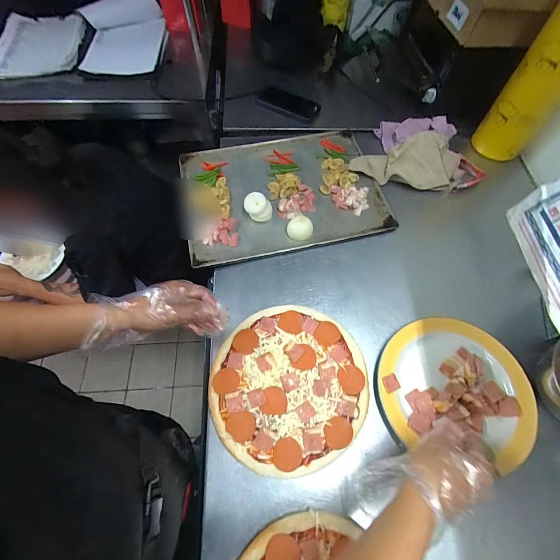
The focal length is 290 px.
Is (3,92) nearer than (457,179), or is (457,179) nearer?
(457,179)

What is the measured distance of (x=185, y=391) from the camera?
134.5 centimetres

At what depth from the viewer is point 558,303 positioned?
28.3 centimetres

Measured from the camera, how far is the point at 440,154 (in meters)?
0.724

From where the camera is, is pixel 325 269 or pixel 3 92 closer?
pixel 325 269

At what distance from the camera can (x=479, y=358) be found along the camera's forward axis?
0.505 m

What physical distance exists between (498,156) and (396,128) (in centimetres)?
27.6

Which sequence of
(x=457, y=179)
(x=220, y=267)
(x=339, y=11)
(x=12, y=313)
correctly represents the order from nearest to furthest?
(x=12, y=313), (x=220, y=267), (x=457, y=179), (x=339, y=11)

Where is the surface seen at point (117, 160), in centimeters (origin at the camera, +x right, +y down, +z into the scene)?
(-50.7, -37.4, 91.5)

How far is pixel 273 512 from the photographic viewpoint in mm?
429

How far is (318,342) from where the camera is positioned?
51.8 centimetres

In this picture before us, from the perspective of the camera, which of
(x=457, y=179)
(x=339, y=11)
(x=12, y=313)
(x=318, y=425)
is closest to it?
(x=12, y=313)

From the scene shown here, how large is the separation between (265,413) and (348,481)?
0.157m

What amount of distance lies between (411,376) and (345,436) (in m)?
0.155

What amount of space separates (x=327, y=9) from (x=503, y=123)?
93.4 centimetres

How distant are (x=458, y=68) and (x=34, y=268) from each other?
4.799 ft

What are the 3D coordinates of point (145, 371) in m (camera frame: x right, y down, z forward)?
(-0.628, 0.427, 1.369)

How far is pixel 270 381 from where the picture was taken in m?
0.480

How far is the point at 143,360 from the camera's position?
1.378m

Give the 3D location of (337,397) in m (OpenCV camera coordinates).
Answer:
(0.093, 0.190, 0.472)

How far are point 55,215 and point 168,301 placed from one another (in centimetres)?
74.7

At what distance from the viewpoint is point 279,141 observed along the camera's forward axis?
0.776 m

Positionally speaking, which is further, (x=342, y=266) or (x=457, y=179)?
(x=457, y=179)
